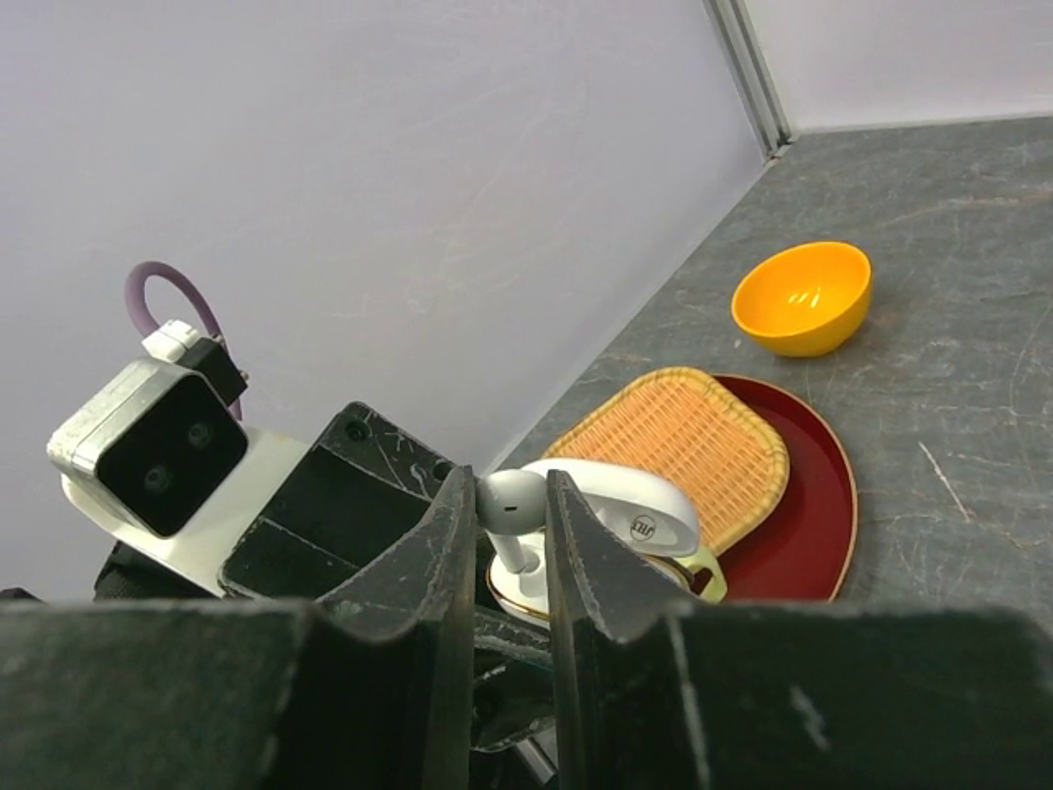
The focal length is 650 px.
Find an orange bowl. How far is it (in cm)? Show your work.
Pixel: (802, 303)
Opposite edges: (732, 299), (869, 299)
Span in pixels = 869 - 732 = 137 px
Actual span ≈ 11.0 cm
Distance = focal length * actual span / span in pixels = 650 * 11.0 / 137 = 52.2 cm
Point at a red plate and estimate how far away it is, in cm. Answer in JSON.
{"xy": [795, 558], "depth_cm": 43.7}
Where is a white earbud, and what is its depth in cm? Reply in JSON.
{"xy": [510, 497], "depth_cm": 14.7}
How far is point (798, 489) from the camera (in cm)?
46.9
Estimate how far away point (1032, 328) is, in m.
0.455
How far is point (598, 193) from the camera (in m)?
0.755
